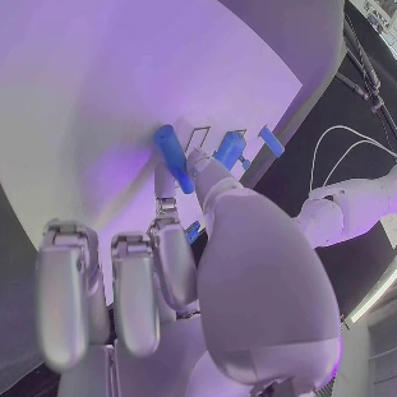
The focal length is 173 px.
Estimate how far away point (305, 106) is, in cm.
43.8
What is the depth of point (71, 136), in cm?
6.2
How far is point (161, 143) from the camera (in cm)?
10.2
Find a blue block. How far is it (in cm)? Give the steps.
Pixel: (231, 148)
Endpoints: (221, 144), (241, 155)
Size in pixels = √((241 − 221)² + (155 − 144)²) = 23 px
True size ≈ 2.0 cm
Depth = focal length × true size ÷ size in pixels = 173 × 2.0 ÷ 23 = 15.0 cm
